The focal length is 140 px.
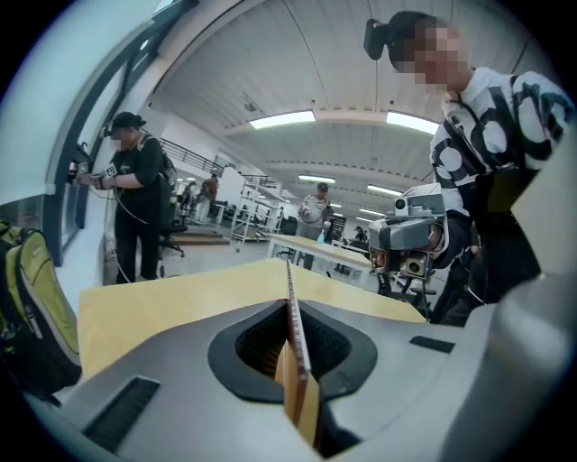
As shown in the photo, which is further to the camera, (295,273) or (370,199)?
(370,199)

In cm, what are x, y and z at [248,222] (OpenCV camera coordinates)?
(-115.7, -33.6, 392.5)

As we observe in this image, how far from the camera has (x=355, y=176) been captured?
3526mm

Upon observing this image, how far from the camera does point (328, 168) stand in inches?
143.59

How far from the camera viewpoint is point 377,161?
8.671ft

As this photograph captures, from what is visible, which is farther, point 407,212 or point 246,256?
point 246,256

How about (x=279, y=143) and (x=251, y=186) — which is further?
(x=251, y=186)

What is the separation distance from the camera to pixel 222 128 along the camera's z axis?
8.662 ft

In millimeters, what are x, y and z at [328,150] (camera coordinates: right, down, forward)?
(975, -1993, 2880)

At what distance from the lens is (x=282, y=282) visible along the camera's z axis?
0.39 meters

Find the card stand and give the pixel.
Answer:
(289,278)

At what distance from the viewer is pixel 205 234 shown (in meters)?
2.95

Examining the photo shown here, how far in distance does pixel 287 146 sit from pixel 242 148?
4.330ft

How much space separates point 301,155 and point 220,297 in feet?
12.99

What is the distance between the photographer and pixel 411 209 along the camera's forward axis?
176 millimetres

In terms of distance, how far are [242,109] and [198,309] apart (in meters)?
3.19

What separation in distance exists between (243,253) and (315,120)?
113.03 inches

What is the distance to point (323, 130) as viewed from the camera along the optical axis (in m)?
2.25
